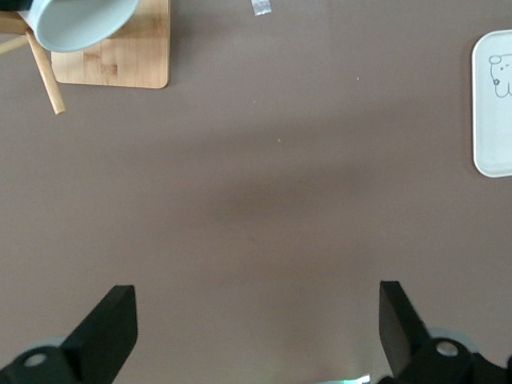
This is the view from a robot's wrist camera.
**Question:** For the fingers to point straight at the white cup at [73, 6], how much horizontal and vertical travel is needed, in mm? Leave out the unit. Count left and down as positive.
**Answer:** 160, -151

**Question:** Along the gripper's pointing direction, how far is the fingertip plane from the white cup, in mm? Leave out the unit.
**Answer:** 177

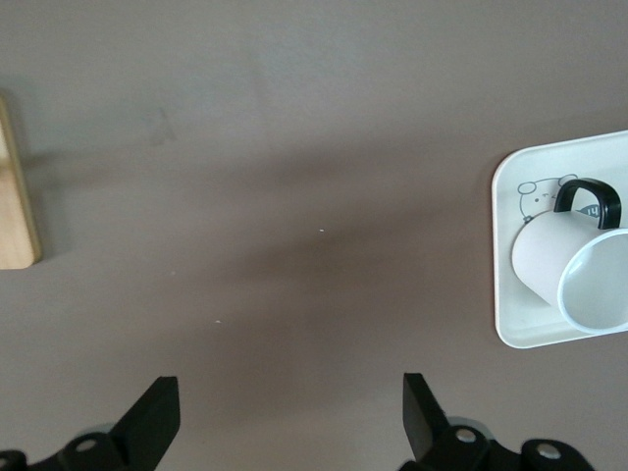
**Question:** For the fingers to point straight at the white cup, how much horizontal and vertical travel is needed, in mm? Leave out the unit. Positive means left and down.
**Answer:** -214, -33

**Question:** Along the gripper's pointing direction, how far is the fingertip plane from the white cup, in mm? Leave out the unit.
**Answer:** 143

